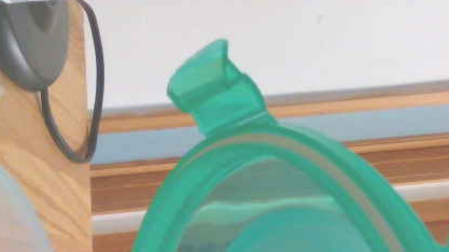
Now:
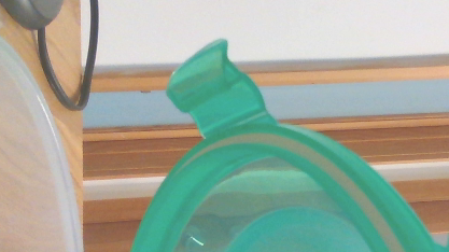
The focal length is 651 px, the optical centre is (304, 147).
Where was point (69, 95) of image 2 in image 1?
[75, 149]
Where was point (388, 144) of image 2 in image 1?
[403, 166]
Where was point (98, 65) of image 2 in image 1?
[109, 107]
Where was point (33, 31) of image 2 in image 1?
[36, 93]
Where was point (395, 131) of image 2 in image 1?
[410, 152]
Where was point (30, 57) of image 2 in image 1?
[34, 118]
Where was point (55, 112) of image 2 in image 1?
[61, 168]
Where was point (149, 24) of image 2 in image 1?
[155, 67]
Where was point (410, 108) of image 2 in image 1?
[423, 129]
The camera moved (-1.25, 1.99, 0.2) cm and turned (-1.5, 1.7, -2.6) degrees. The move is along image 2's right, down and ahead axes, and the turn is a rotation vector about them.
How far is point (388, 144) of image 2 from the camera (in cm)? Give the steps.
In image 1: (403, 166)
Lens distortion: small
With the camera's turn undone = (403, 166) rotated by (1.5, -1.7, 2.6) degrees = (383, 153)
Disparity in y = 153 − 144 = 9 px, too small to triangulate
Depth by eye ≈ 166.7 cm
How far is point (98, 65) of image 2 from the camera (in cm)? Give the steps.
In image 1: (109, 107)
Lens distortion: small
With the camera's turn undone = (109, 107) rotated by (1.5, -1.7, 2.6) degrees = (90, 80)
Disparity in y = 80 − 65 = 15 px
Pixels from centre = 80 − 147 = -67 px
Depth = (focal length × move down − pixels from centre × move ahead) ÷ disparity = (651 × 1.99 − (-67) × 0.2) ÷ 15 = (1295.49 − (-13.4)) ÷ 15 = 1308.89 ÷ 15 = 87.3 cm
